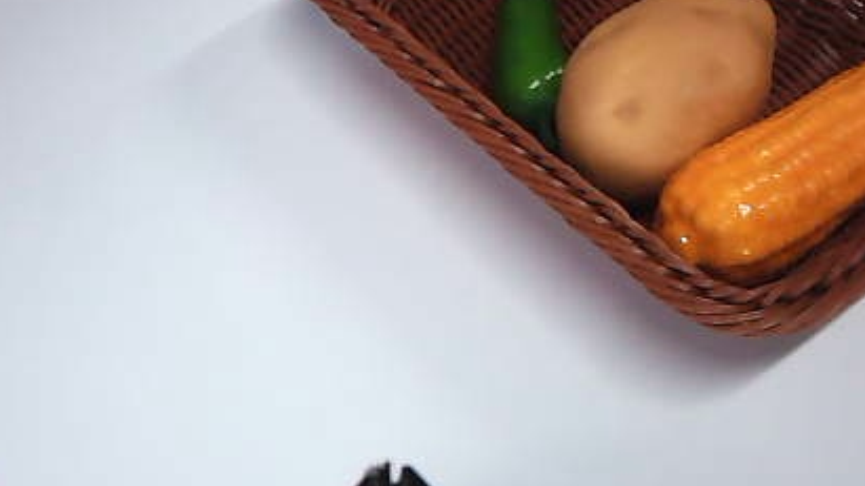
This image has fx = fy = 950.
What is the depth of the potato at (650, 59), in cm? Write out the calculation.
Real size ≈ 5.8 cm
Opposite edges: (617, 16), (712, 139)
Apparent size = √((712 − 617)² + (139 − 16)²) = 155 px
Depth = focal length × real size / apparent size = 950 × 5.8 / 155 = 35.5 cm
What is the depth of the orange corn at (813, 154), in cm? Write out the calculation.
Real size ≈ 4.1 cm
Opposite edges: (788, 108), (845, 213)
Apparent size = √((845 − 788)² + (213 − 108)²) = 119 px
Depth = focal length × real size / apparent size = 950 × 4.1 / 119 = 32.7 cm
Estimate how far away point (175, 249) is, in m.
0.412
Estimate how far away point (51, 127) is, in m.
0.465
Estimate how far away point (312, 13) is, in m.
0.475
